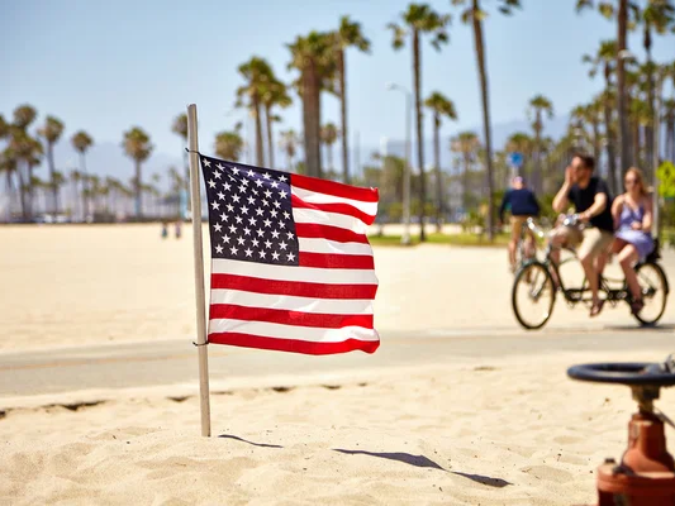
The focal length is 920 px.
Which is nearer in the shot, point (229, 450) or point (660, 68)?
point (229, 450)

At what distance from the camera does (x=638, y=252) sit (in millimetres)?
11470

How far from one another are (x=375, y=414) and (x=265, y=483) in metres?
2.48

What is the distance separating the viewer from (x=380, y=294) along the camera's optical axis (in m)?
18.8

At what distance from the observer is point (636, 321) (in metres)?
12.8

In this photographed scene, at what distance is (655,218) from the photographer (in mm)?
39561

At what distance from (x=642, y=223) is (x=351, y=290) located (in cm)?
720

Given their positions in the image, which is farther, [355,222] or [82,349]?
[82,349]

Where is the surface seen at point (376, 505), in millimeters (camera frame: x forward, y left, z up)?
(4392, -189, -1213)

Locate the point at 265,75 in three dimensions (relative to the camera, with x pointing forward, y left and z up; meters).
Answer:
(79.44, 6.25, 15.42)

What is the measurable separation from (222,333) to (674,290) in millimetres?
14619

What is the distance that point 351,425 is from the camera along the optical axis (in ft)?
21.4

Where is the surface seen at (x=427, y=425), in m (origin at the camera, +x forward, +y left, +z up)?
(6.61, -0.65, -1.25)

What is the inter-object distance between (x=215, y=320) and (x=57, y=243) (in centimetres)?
5364

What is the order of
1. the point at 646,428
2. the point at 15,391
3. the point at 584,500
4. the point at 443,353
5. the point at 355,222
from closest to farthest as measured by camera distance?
the point at 646,428 → the point at 584,500 → the point at 355,222 → the point at 15,391 → the point at 443,353

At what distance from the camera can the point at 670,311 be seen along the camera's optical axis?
46.4ft

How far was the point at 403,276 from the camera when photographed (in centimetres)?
2405

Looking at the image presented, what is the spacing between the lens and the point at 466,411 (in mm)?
7068

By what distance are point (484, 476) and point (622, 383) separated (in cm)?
212

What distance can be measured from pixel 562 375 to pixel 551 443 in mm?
2434

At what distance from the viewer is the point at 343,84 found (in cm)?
6060

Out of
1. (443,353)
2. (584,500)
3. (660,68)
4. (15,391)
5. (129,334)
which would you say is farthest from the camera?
(660,68)

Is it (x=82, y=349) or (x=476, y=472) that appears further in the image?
(x=82, y=349)
